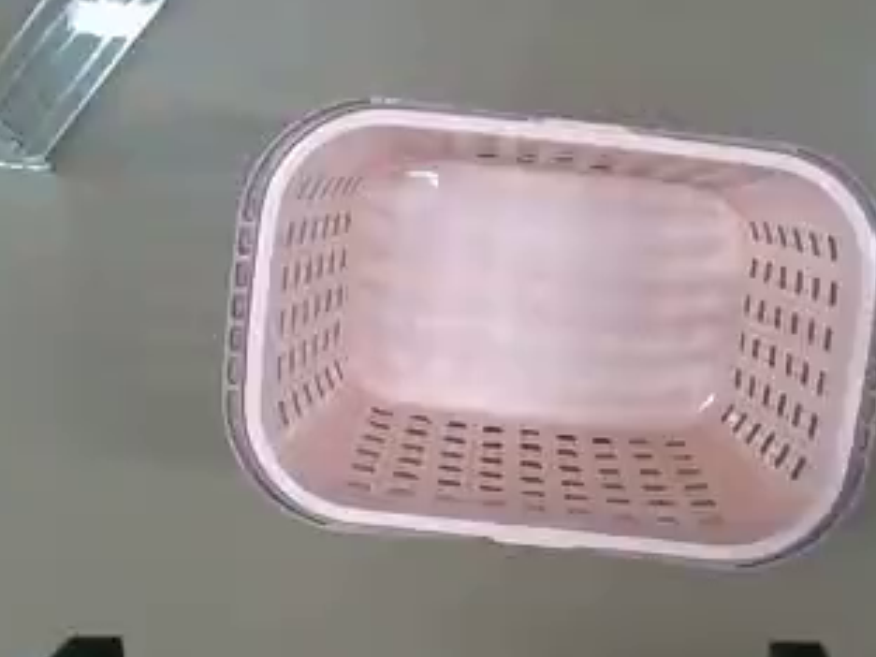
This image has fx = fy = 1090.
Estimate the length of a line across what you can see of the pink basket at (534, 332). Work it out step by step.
True size: about 19.8 cm
Opposite edges: (539, 546), (579, 124)
Apparent size = sqrt((579 - 539)^2 + (546 - 124)^2) = 424 px
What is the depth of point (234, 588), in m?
0.690
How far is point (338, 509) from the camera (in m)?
0.506
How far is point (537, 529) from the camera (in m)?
0.516
